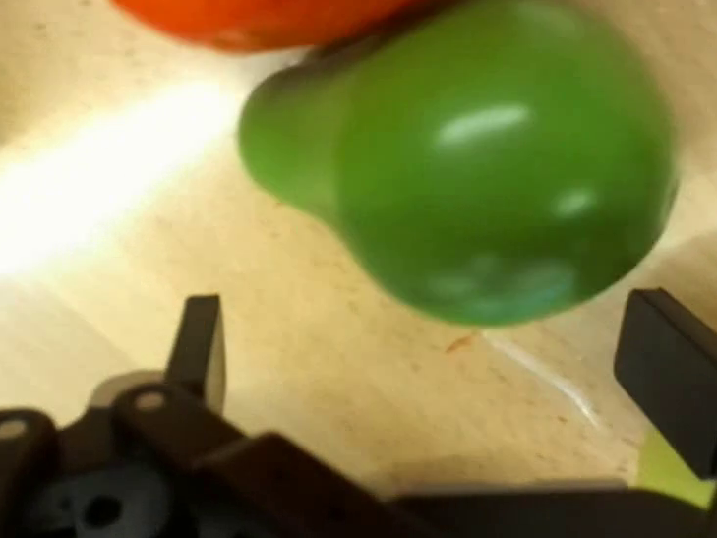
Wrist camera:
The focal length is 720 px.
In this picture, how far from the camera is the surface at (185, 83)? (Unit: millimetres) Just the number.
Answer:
192
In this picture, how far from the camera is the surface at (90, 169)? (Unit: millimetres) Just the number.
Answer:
217
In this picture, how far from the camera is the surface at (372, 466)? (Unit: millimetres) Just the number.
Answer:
243
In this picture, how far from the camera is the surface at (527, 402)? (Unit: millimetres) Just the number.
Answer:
209
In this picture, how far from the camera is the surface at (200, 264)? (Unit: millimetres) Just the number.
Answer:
222
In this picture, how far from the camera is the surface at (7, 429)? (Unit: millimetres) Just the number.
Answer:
104
